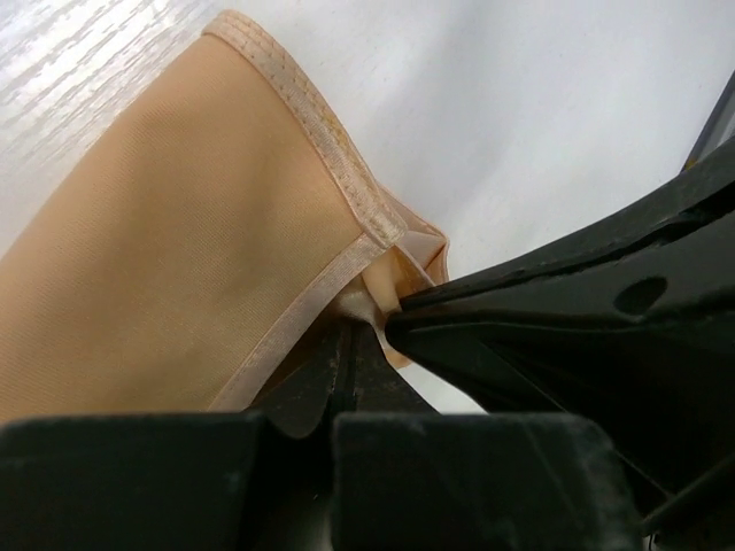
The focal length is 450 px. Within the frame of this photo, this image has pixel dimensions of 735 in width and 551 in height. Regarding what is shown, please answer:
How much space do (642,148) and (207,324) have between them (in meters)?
0.292

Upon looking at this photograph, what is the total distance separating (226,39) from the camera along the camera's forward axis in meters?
0.102

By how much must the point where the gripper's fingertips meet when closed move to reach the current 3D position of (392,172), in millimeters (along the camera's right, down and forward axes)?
(13, -55, 11)

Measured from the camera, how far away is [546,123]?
0.213m

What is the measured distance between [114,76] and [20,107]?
0.021 meters

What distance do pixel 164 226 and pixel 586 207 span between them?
0.226 m

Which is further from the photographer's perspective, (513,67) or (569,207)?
(569,207)

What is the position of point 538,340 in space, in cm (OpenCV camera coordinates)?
(3.5, 1.2, 9.4)

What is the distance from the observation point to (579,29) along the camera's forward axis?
21.8 cm

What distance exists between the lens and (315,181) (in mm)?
113

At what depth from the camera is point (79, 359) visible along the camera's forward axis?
95 mm

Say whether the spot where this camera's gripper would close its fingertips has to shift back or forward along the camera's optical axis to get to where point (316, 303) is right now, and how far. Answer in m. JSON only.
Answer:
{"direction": "back", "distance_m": 0.032}

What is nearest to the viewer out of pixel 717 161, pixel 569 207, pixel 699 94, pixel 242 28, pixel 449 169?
pixel 717 161

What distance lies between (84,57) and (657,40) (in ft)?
1.018

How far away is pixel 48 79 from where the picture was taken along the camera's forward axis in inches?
3.82

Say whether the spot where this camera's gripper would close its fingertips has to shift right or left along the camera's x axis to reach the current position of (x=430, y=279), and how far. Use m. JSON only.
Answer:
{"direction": "right", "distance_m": 0.024}

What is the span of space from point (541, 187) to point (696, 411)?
157 mm

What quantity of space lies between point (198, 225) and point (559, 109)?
0.189 metres

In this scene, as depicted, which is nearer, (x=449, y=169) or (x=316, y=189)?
(x=316, y=189)

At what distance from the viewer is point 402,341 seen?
0.426ft

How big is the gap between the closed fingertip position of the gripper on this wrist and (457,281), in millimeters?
43

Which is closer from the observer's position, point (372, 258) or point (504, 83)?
point (372, 258)

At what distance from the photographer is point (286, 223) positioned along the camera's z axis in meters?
0.113

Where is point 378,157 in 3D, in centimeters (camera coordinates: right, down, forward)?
(0.3, -4.3, 15.5)

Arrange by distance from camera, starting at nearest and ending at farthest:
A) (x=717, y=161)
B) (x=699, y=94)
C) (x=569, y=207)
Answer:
(x=717, y=161), (x=569, y=207), (x=699, y=94)

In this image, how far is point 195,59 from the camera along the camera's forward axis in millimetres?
103

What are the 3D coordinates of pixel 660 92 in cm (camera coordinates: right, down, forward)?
(18.7, -12.2, 28.7)
